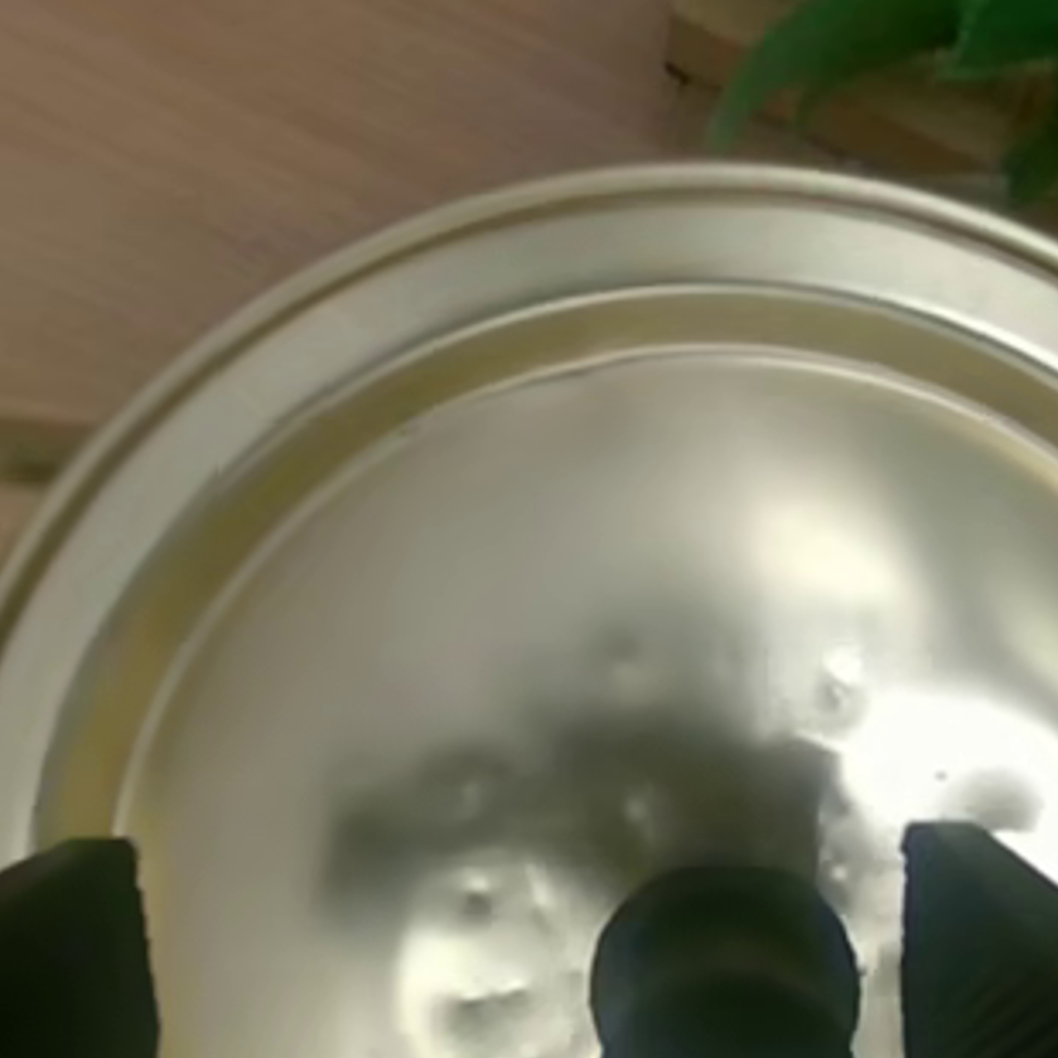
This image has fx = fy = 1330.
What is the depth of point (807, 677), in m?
0.141
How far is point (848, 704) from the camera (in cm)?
14.1
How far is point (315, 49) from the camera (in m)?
0.203
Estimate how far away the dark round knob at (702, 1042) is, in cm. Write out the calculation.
Physical span ~ 2.2 cm
Edge pixels: (602, 1042), (848, 1042)
Span in the image = 848 - 602 = 246 px
Depth = focal length * physical span / span in the image = 1330 * 2.2 / 246 = 11.9 cm
